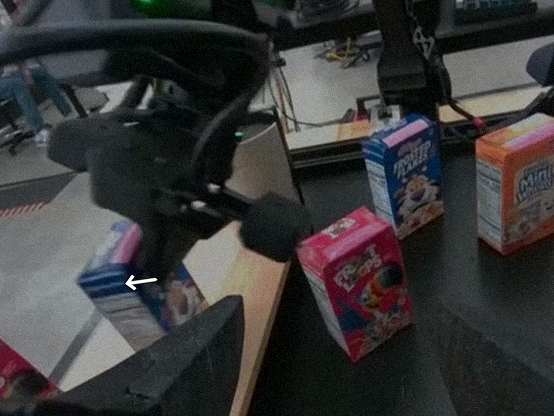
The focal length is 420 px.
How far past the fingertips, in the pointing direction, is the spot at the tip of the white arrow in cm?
18.3
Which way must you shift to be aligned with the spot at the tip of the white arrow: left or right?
left
